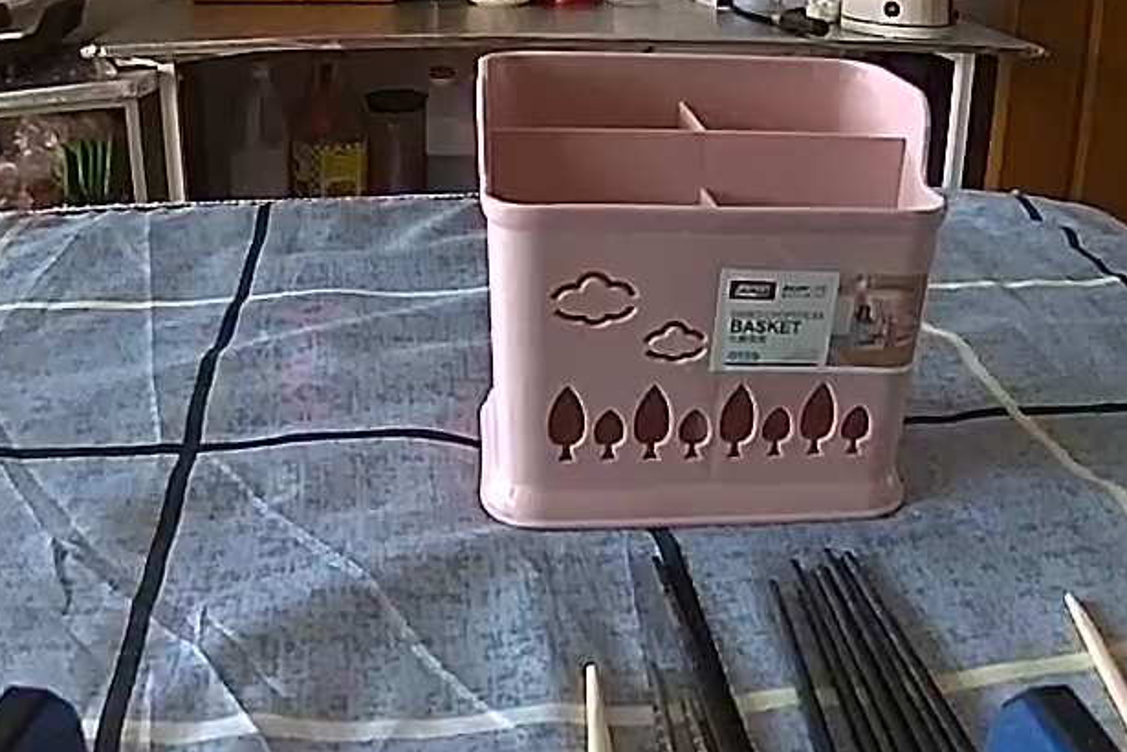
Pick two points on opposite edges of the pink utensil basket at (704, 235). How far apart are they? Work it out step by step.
Real size ≈ 13.9 cm
Edge pixels: (490, 290), (926, 286)
Size in the image = sqrt((926 - 490)^2 + (290 - 286)^2) = 436 px
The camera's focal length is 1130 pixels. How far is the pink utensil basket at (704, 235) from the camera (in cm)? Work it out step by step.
Depth = focal length * real size / size in the image = 1130 * 13.9 / 436 = 36.0 cm
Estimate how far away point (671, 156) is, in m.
0.371
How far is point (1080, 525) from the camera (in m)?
0.358
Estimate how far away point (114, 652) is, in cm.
30.0
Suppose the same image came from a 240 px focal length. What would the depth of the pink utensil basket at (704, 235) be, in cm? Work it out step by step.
Depth = focal length * real size / size in the image = 240 * 13.9 / 436 = 7.7 cm
